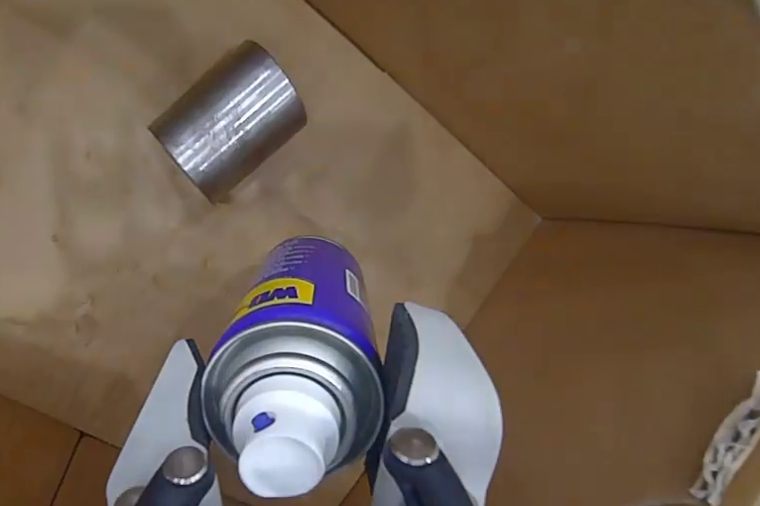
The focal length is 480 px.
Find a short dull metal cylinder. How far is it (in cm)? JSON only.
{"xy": [228, 121], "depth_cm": 18.3}
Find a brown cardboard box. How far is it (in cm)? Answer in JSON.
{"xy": [685, 96], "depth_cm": 12.5}
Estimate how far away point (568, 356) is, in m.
0.21
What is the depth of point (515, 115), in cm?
18.8
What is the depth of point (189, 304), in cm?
23.1
